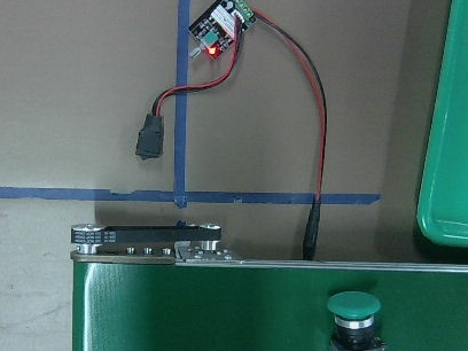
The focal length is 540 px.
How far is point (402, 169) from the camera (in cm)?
49.1
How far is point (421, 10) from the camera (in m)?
0.46
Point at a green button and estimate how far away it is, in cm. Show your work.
Position in the image: (345, 304)
Opposite edges: (327, 305), (380, 305)
Size in pixels = 380 - 327 = 53 px
True size ≈ 3.9 cm
Distance from the camera = focal length × true size / size in pixels = 540 × 3.9 / 53 = 39.7 cm
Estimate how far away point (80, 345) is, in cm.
41.6
